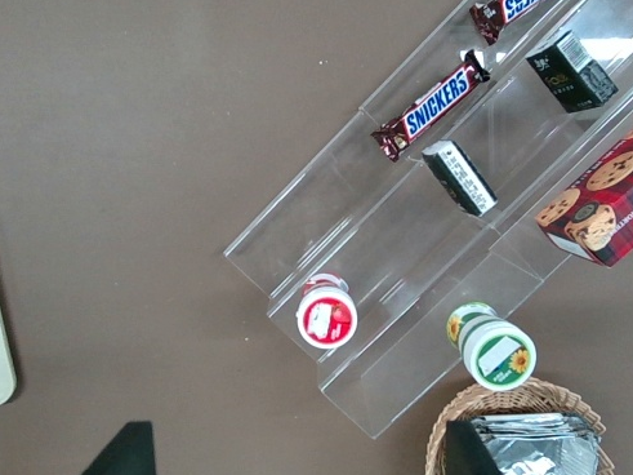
Seen from the camera, the point at [19, 300] lies at a depth of 61 centimeters.
In camera coordinates, the point at [136, 202] has a depth of 60 centimeters.
The depth at the point at [386, 400] is 53 centimeters.
The z-distance from the camera to the point at [235, 454] is 64 centimeters.
Looking through the camera, the point at [417, 422] is about 64 centimeters away.
Measured from the camera, the point at [210, 301] is 61 centimeters away.
